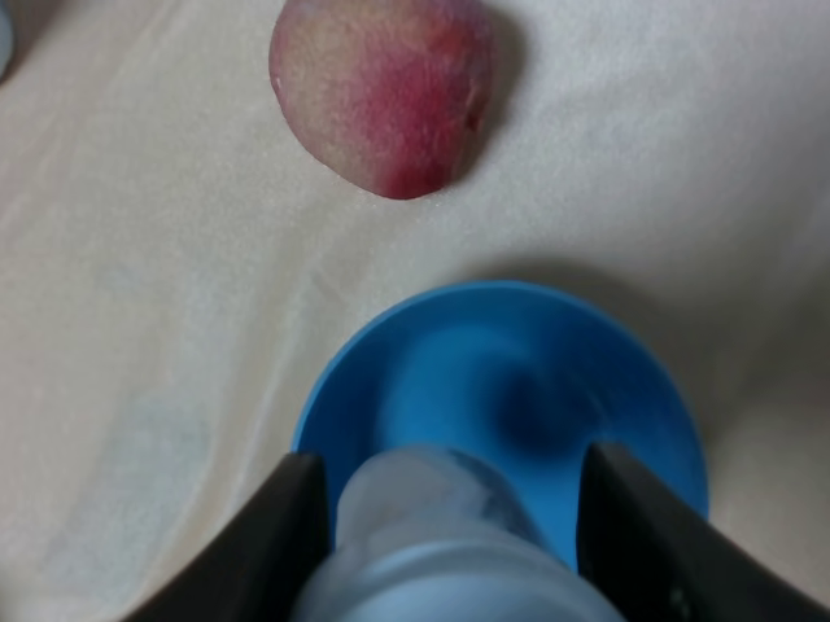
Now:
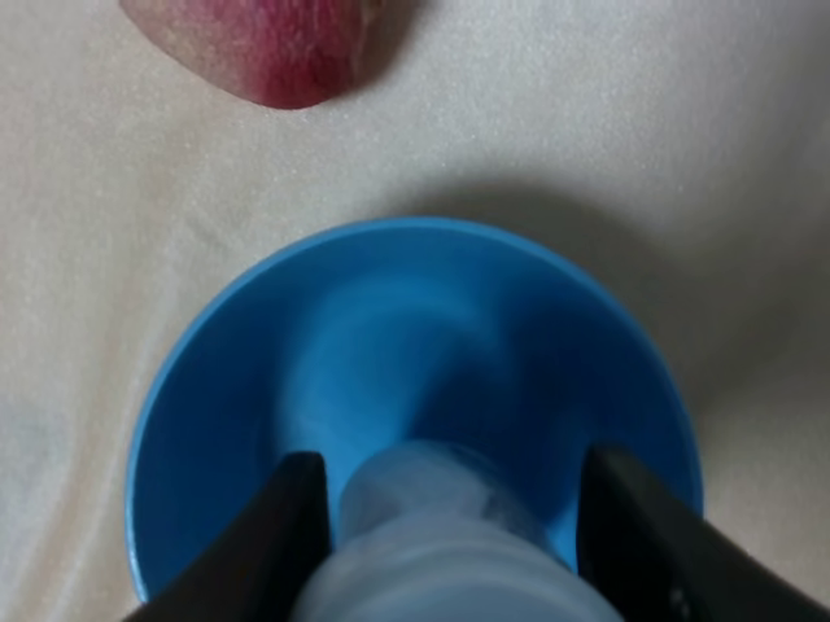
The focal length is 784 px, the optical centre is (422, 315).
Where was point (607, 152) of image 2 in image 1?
[635, 240]
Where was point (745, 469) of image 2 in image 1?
[738, 491]
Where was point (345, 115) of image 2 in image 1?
[436, 205]
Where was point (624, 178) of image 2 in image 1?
[647, 260]
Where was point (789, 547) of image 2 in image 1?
[772, 556]
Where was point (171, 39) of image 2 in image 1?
[329, 150]
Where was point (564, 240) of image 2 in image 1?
[600, 305]
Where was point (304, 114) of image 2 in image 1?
[406, 203]
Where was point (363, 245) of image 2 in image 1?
[459, 300]
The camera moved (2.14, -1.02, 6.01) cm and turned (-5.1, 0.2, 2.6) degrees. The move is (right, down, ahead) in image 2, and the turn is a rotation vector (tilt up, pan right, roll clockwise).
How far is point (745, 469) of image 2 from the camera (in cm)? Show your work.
Same point in image 1: (738, 491)
Lens distortion: small
Corrected for the turn = (738, 491) rotated by (5.1, -0.2, -2.6) degrees = (736, 405)
Disparity in y = 405 − 469 = -64 px
Pixels from centre = 405 − 315 = 90 px
Depth = (focal length × move down − pixels from centre × move ahead) / disparity = (784 × (-1.02) − 90 × 6.01) / (-64) = (-799.68 − 540.9) / (-64) = -1340.58 / (-64) = 20.9 cm
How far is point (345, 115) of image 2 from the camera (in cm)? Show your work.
Same point in image 1: (436, 205)
Lens distortion: small
Corrected for the turn = (436, 205) rotated by (5.1, -0.2, -2.6) degrees = (427, 132)
Disparity in x = 427 − 345 = 82 px
Pixels from centre = 427 − 422 = 5 px
Depth = (focal length × move right − pixels from centre × move ahead) / disparity = (784 × 2.14 − 5 × 6.01) / 82 = (1677.76 − 30.05) / 82 = 1647.71 / 82 = 20.1 cm
